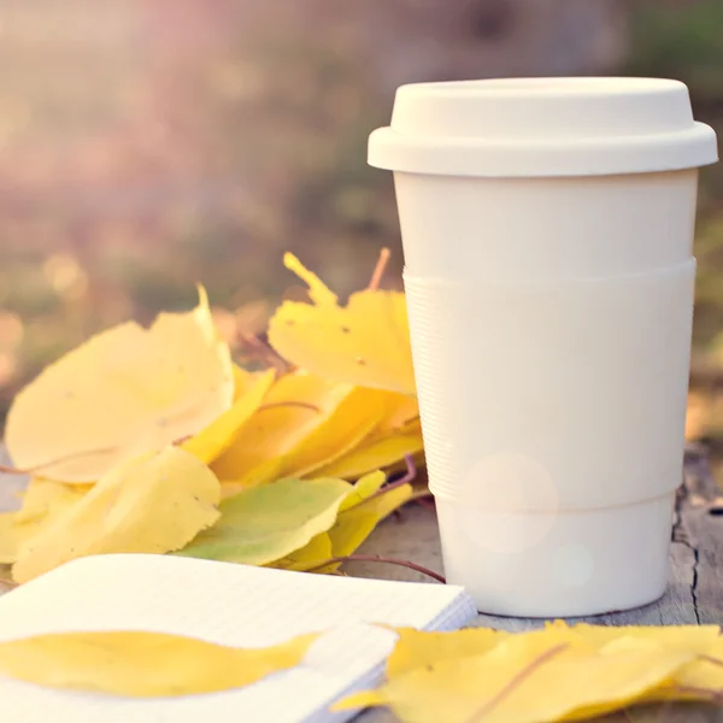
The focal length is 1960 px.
[request] In the real world, how long is the white plastic lid at pixel <542, 128>? No need to be exact.
[reply] Roughly 90 millimetres.
[request] I'd like the real length of the white coffee cup at pixel <550, 328>, please. No need to be exact.
[reply] Roughly 147 millimetres.
